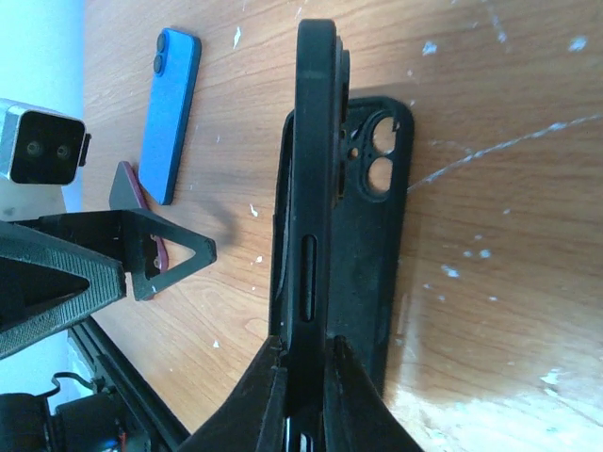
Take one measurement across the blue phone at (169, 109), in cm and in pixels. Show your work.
Physical size: about 14.4 cm
Edges: (156, 199), (181, 32)
Size in the image = sqrt((181 - 156)^2 + (199 - 32)^2) = 169 px
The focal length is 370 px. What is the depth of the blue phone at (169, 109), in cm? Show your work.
Distance from the camera = focal length * physical size / size in the image = 370 * 14.4 / 169 = 31.5 cm
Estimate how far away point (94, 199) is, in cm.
51.7
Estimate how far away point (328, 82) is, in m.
0.07
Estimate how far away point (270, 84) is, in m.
0.23
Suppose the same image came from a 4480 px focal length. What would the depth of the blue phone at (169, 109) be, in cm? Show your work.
Distance from the camera = focal length * physical size / size in the image = 4480 * 14.4 / 169 = 381.7 cm
